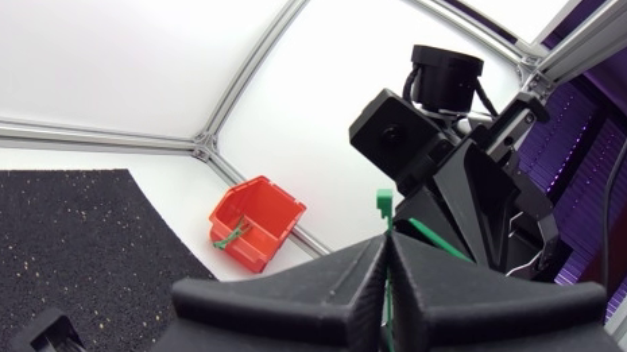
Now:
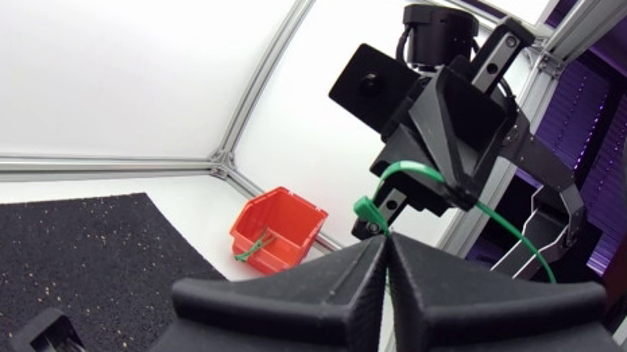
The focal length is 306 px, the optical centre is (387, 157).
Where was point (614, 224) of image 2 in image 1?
[584, 243]
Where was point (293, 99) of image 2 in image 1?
[282, 88]
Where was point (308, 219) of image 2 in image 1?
[286, 210]
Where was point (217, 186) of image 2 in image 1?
[198, 168]
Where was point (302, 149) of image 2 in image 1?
[286, 139]
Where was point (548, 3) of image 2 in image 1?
[547, 25]
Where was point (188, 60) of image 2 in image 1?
[183, 38]
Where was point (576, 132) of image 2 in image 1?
[556, 150]
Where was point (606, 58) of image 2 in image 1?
[595, 82]
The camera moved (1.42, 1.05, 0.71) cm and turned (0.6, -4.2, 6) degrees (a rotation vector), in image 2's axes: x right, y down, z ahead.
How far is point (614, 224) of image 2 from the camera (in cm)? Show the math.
In image 1: (584, 243)
Lens distortion: too large to triangulate
Estimated depth ≈ 214.8 cm
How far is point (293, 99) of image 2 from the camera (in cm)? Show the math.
In image 1: (282, 88)
Lens distortion: too large to triangulate
Estimated depth ≈ 87.1 cm
